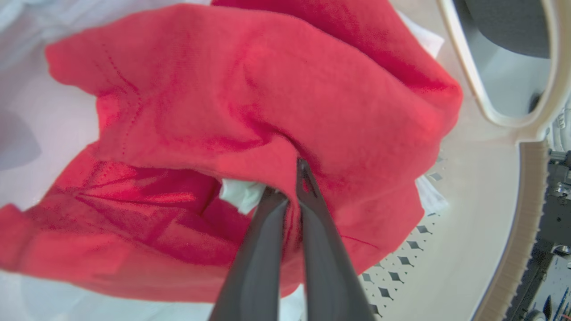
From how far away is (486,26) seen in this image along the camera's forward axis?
9.73 inches

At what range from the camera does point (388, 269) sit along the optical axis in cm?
15.2
